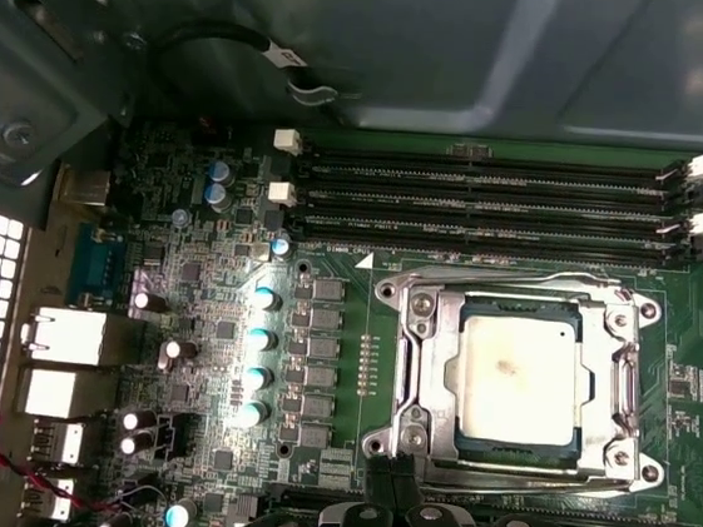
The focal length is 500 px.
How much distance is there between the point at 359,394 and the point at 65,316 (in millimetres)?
101

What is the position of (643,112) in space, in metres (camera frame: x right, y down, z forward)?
(0.100, -0.052, 0.169)

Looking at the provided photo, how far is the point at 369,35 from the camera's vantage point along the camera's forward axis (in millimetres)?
148

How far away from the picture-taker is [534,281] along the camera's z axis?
181 millimetres

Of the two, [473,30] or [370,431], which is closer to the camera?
[473,30]

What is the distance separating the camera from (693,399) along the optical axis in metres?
0.172

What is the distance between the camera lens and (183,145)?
20.0 centimetres

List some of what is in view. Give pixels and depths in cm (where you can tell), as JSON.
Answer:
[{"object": "cpu cover", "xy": [623, 388], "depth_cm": 16.8}, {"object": "thin wire lever", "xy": [516, 278]}]

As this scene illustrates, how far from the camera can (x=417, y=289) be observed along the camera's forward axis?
0.592ft

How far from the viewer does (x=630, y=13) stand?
0.124 metres

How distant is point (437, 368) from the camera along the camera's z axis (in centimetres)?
17.2

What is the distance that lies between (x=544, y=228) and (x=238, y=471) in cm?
14.2

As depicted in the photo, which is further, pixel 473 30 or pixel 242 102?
pixel 242 102

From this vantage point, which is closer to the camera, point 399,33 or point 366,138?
point 399,33

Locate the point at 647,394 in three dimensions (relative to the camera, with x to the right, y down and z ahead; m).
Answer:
(0.104, 0.046, 0.173)

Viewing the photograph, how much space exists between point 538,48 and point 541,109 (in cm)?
3.5

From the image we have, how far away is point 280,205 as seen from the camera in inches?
7.06

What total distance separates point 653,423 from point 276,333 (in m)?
0.137
